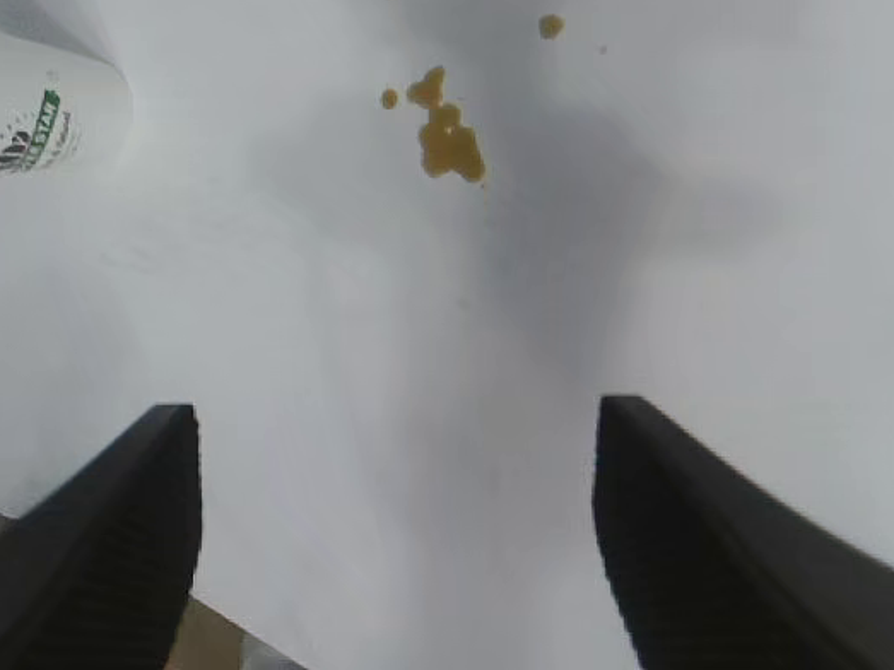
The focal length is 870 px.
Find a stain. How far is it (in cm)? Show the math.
Pixel: (448, 144)
Endpoints: (424, 76), (456, 173)
Apparent size = √((456 − 424)² + (173 − 76)²) = 102 px
True size ≈ 4.3 cm
Depth = focal length × true size / apparent size = 870 × 4.3 / 102 = 36.7 cm
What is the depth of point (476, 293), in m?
0.344
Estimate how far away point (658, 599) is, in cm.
9.9
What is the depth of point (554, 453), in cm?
32.6
